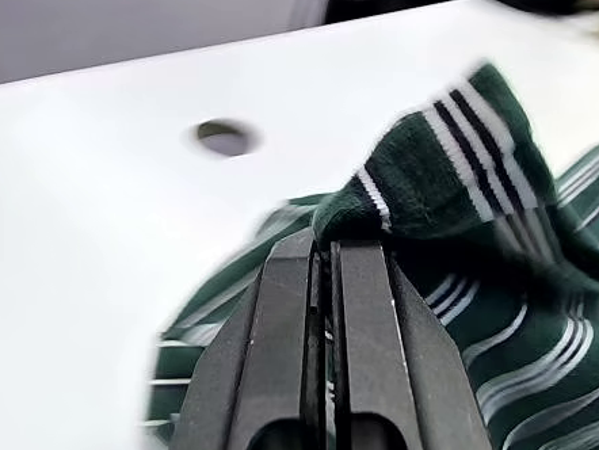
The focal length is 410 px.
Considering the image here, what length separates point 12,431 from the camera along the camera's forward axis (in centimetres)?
18.6

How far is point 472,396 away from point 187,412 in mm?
40

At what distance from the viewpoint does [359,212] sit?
0.280 ft

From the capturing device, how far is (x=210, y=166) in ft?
1.10

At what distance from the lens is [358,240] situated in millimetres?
81

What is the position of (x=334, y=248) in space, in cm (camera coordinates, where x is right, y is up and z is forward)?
(0.7, -0.5, 8.1)

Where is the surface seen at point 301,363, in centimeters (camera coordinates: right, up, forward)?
(0.0, -2.0, 6.0)

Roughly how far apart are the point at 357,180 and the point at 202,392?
52 millimetres

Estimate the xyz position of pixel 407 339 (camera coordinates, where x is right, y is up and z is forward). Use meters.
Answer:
(0.017, -0.018, 0.064)

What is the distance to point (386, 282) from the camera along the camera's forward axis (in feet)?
0.24

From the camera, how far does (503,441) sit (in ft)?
0.57

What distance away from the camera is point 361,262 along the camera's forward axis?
0.08m

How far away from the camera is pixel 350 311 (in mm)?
67

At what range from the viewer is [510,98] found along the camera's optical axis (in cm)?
9.4
